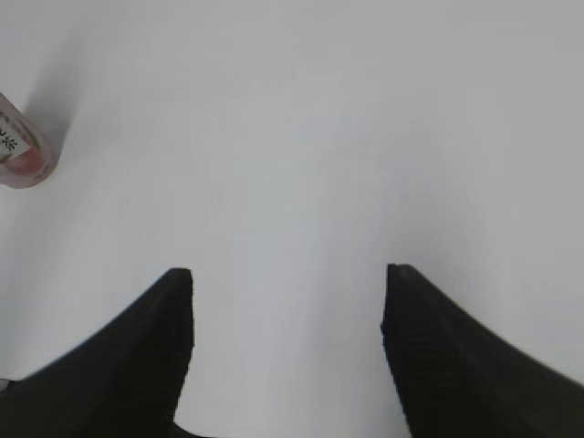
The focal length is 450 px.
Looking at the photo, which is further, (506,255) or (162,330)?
(506,255)

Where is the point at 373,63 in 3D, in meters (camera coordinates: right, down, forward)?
(0.085, -0.150, 0.484)

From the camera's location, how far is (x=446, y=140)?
436 millimetres

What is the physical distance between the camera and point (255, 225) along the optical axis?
1.359 ft

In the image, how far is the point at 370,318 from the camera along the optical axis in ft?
1.214

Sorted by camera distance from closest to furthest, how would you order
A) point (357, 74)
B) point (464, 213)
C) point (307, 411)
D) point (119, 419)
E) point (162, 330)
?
point (119, 419), point (162, 330), point (307, 411), point (464, 213), point (357, 74)

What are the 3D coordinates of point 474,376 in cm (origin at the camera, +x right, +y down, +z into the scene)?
(2.8, 2.7, 7.1)

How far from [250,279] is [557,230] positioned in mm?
268

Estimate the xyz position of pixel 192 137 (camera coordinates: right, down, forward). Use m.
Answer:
(-0.106, -0.068, 0.465)

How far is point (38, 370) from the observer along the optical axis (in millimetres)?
372

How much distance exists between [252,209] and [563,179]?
0.285 meters

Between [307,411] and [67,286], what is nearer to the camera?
[307,411]

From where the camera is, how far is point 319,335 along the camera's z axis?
0.368 m

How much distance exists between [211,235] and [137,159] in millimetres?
120

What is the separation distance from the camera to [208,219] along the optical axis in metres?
0.421

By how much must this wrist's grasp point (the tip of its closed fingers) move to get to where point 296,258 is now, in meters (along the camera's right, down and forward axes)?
(0.003, 0.024, 0.276)

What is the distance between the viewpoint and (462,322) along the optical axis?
0.088m

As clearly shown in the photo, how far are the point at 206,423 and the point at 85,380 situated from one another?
0.313m

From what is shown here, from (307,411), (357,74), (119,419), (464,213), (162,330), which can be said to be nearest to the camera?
(119,419)

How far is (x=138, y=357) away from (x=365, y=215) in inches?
13.45

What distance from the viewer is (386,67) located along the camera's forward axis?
18.87 inches

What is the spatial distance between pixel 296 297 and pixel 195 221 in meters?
0.120

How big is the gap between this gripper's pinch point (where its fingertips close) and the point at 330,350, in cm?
26.0

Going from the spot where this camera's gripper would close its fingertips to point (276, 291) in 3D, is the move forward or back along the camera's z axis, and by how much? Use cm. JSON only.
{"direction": "forward", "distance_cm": 26.5}

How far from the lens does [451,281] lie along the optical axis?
14.86 inches

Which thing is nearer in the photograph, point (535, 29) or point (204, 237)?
point (204, 237)

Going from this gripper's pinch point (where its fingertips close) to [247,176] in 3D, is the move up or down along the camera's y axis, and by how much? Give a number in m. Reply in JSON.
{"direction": "up", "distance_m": 0.051}
